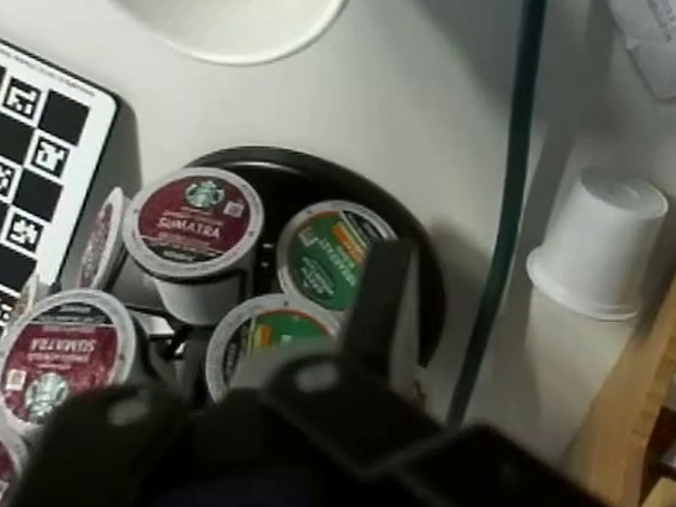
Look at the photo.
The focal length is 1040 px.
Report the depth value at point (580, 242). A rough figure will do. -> About 387 mm.
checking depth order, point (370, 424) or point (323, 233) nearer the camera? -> Point (370, 424).
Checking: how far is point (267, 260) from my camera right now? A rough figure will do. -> About 409 mm.
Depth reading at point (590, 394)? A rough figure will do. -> About 484 mm.
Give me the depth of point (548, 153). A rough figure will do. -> About 412 mm.
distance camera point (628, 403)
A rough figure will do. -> About 404 mm.
